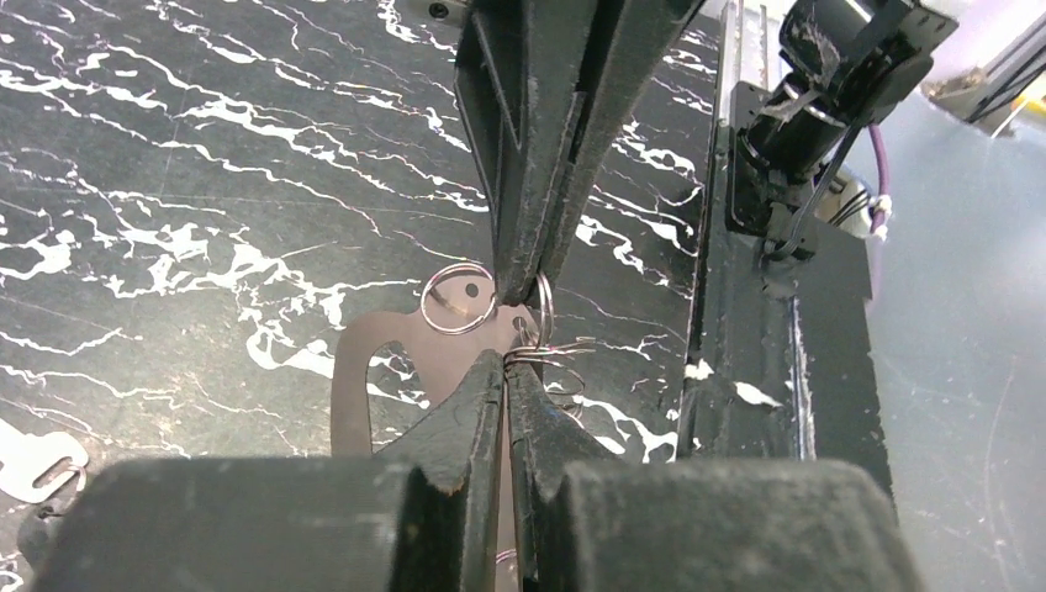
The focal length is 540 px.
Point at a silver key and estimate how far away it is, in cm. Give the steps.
Position in the image: (31, 453)
Edge pixels: (31, 502), (45, 434)
Apparent span = sqrt((45 - 31)^2 + (502 - 434)^2) = 69 px
Physical span ≈ 2.5 cm
Distance = focal length * physical span / apparent span = 540 * 2.5 / 69 = 19.6 cm
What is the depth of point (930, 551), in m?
0.275
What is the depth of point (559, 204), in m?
0.129
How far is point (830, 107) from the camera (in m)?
0.368
